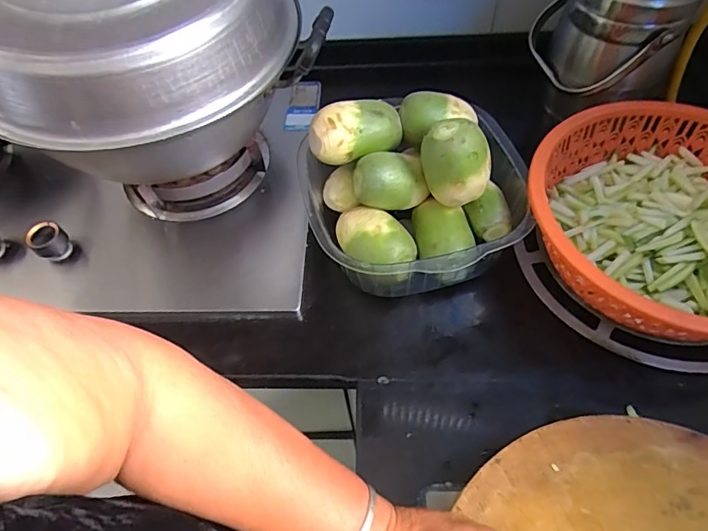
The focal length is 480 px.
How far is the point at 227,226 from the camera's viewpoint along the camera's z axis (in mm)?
643

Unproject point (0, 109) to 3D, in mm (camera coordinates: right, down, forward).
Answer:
(-304, -135, 415)

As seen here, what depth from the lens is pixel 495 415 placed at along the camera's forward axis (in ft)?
1.633

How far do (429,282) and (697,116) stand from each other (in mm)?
378

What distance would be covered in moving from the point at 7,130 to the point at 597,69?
664mm

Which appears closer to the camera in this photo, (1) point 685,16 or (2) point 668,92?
(1) point 685,16

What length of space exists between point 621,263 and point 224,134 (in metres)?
0.448

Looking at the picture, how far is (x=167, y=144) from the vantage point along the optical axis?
1.473 feet

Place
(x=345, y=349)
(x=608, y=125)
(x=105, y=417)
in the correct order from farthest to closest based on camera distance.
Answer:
(x=608, y=125) → (x=345, y=349) → (x=105, y=417)

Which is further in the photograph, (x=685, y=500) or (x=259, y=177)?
(x=259, y=177)

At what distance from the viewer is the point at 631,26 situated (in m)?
0.571

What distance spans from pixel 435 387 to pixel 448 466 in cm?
8.1

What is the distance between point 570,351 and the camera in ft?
1.734

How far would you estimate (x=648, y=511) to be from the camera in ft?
1.274

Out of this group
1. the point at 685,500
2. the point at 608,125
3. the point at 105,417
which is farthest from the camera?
the point at 608,125

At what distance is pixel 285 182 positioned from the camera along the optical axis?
680 millimetres

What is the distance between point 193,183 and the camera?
0.605 meters

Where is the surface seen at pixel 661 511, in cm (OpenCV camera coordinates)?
(24.8, 19.9, 39.0)

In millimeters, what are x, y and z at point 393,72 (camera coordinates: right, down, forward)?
(71, -343, 858)

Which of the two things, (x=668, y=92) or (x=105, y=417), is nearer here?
(x=105, y=417)

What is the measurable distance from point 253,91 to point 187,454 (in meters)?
0.343

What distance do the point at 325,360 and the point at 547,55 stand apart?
51.1 centimetres

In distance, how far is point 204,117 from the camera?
1.485 ft
